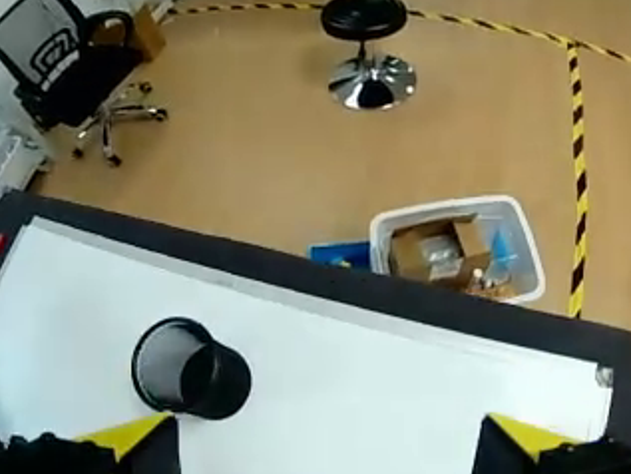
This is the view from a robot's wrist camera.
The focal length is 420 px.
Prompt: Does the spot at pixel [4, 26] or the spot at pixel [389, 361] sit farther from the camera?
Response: the spot at pixel [4, 26]

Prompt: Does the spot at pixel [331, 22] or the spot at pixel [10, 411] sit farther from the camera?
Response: the spot at pixel [331, 22]

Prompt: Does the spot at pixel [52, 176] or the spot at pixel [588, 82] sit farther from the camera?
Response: the spot at pixel [52, 176]

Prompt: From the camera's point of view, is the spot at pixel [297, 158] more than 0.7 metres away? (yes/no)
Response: yes

